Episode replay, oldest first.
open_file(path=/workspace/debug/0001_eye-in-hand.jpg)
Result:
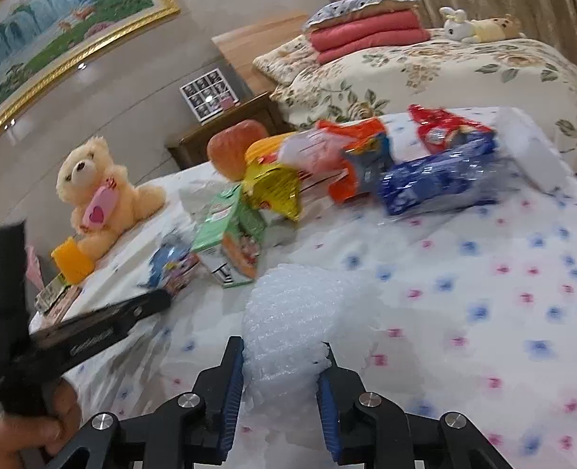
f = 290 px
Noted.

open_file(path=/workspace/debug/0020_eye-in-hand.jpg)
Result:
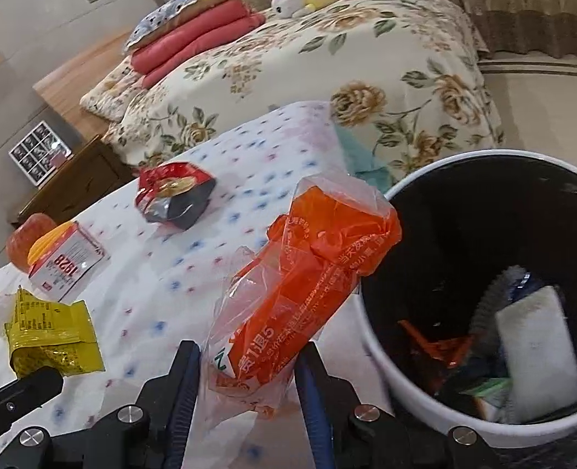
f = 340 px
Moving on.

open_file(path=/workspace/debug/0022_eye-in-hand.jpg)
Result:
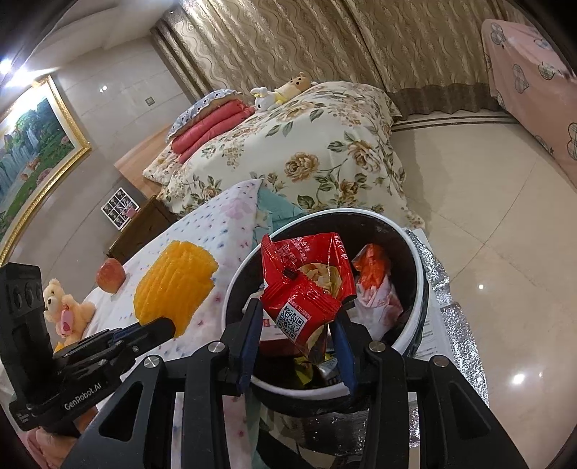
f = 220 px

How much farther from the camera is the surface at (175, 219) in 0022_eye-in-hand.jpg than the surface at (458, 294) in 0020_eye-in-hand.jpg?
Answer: 1.180 meters.
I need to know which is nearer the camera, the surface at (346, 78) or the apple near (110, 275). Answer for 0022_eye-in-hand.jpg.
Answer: The apple near (110, 275).
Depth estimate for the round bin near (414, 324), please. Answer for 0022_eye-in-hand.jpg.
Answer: 0.132 meters.
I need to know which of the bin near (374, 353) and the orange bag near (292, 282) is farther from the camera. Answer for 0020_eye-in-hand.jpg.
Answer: The bin.
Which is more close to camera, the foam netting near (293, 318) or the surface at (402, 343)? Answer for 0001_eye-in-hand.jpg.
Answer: The foam netting near (293, 318).
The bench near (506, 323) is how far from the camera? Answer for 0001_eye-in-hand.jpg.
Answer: 0.114 meters.
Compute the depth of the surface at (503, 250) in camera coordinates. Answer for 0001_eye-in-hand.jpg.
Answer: 0.148 meters.
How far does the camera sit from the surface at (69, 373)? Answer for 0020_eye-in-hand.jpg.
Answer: 0.145 meters.
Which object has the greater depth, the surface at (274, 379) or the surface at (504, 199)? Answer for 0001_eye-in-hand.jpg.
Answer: The surface at (504, 199).
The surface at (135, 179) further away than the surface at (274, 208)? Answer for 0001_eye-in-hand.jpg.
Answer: Yes.
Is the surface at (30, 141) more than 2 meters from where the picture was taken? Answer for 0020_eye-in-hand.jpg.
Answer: No.
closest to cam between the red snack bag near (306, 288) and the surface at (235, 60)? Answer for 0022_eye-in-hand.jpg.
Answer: The red snack bag near (306, 288).
